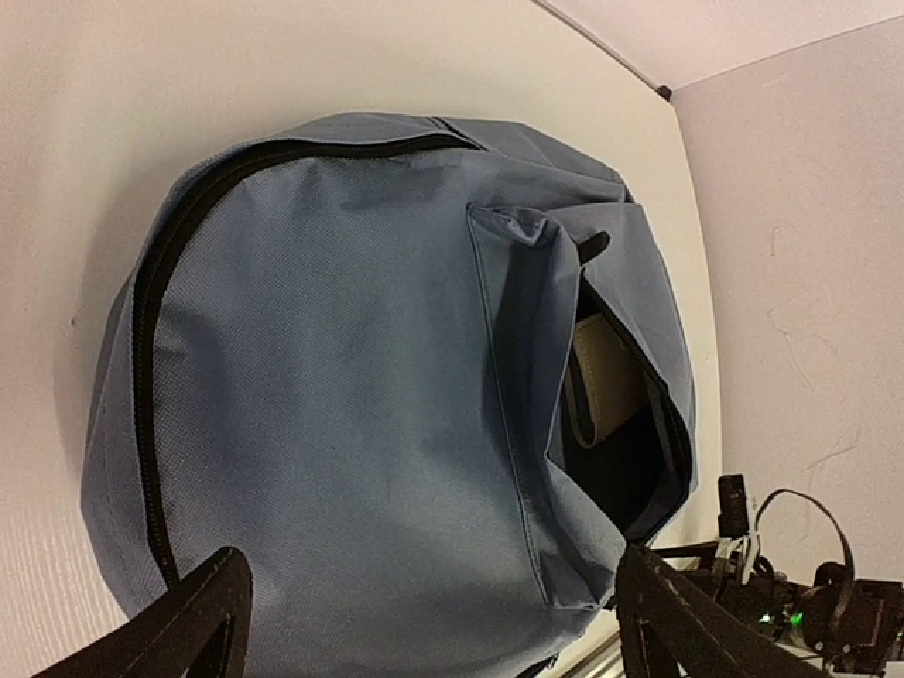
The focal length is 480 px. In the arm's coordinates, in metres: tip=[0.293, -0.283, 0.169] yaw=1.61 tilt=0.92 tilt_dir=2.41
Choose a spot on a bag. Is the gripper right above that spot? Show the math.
Bag: pixel (341, 397)
Going straight down, the gripper lands at: (275, 504)
Offset right in the picture ≈ 0.029 m
Offset up in the picture ≈ 0.040 m
Picture right, in the arm's axes = (cos(yaw), sin(yaw)) = (cos(1.61), sin(1.61)) = (-0.039, 0.999)
Picture up, in the arm's axes = (-sin(yaw), cos(yaw)) = (-0.999, -0.039)
Move = offset right * picture right + offset up * picture up = 0.029 * (-0.039, 0.999) + 0.040 * (-0.999, -0.039) = (-0.041, 0.027) m
New position = tip + move = (0.293, -0.283) + (-0.041, 0.027) = (0.252, -0.256) m
Distance to move = sqrt((-0.041)^2 + 0.027^2) = 0.049 m
Lined up (within 0.02 m)? 0.049 >= 0.02, so no
